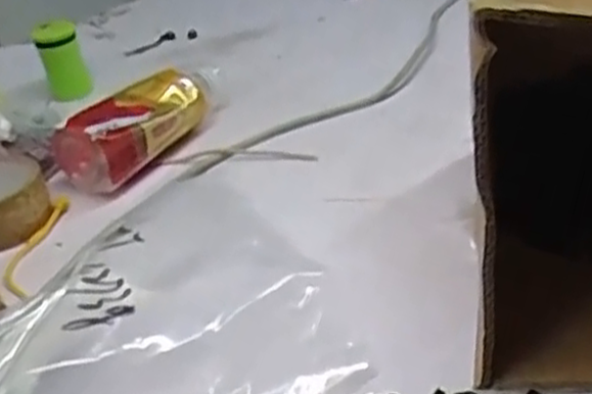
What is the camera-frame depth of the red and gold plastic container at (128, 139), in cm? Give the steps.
Opposite edges: (70, 182), (203, 82)
True size parallel to the image plane ≈ 15.9 cm
Size in the image = sqrt((203 - 70)^2 + (182 - 82)^2) = 166 px
Focal length ≈ 780 px
Depth = focal length * true size / size in the image = 780 * 15.9 / 166 = 74.7 cm
